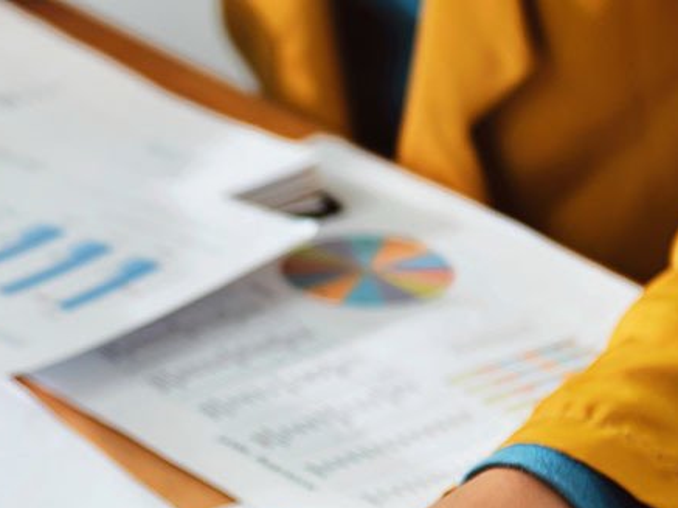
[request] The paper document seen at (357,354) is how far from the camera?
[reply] 1173mm
